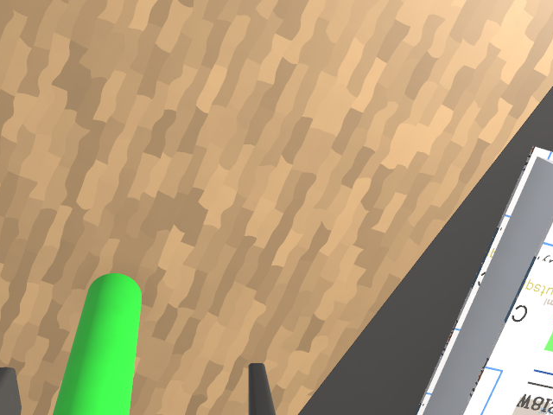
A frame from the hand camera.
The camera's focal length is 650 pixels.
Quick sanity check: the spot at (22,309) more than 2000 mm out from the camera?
No
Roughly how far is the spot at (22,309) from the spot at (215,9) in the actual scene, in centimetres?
57.6 cm
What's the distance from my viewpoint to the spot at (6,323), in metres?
1.070 m
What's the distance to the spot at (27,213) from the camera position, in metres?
1.014 m
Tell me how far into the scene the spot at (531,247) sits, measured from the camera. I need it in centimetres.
15.0 cm
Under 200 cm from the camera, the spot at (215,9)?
Yes
